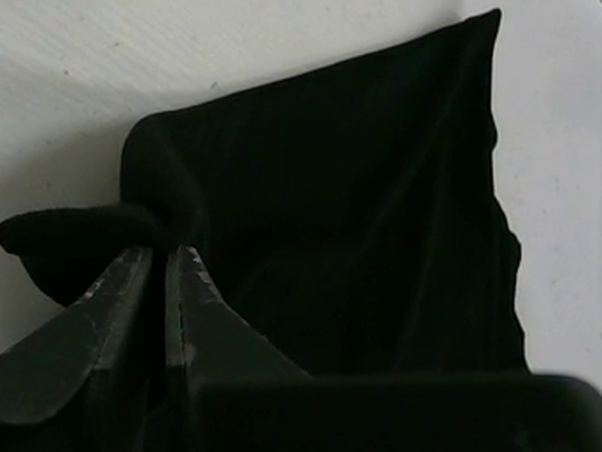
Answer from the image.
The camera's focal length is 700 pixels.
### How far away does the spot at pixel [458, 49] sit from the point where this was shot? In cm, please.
~46.6 cm.

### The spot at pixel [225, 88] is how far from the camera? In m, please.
~0.319 m.

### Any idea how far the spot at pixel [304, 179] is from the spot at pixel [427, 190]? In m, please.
~0.099 m.

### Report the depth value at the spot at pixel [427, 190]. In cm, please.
~41.8 cm.

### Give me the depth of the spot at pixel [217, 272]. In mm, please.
~293 mm.

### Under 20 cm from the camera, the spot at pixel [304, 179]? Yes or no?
No.

